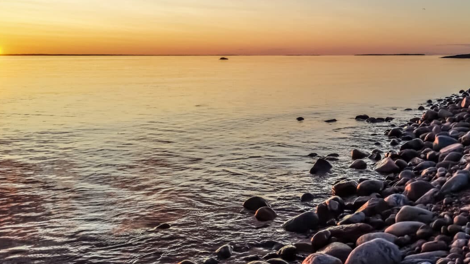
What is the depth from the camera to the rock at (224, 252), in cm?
689.5
